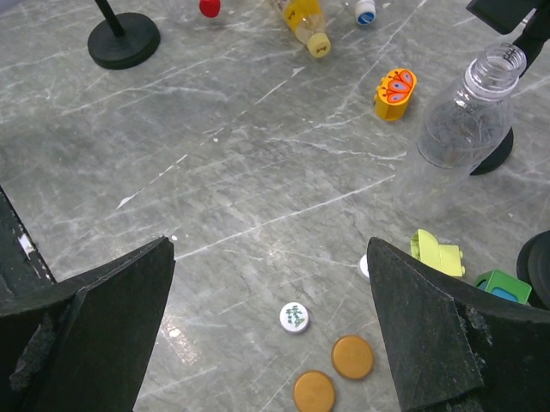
Which direction, left or right from the camera's perspective, does the bottle at pixel (x=467, y=120) travel if someone pushes it directly toward the cap at pixel (x=318, y=43)?
Left.

If you rescaled a life-size picture of the bottle at pixel (x=467, y=120) to the real size of the cap at pixel (x=318, y=43), would it get smaller?
Yes.

Going sideways from the left border of the picture to the bottle at pixel (x=467, y=120), would the path cross the cap at pixel (x=318, y=43)'s horizontal position?
Yes.

Which word should go in the gap of 'in real life, the cap at pixel (x=318, y=43) is ___ than the bottle at pixel (x=467, y=120)', bigger or smaller?
Smaller.

Assuming the bottle at pixel (x=467, y=120) and the cap at pixel (x=318, y=43) were identical in real size, which would cover more pixels, the bottle at pixel (x=467, y=120) or the cap at pixel (x=318, y=43)?
The bottle.

Cutting a taut straight cable from the camera to each object, which object, the bottle at pixel (x=467, y=120) or the cap at pixel (x=318, y=43), gets the shorter cable?
The bottle.

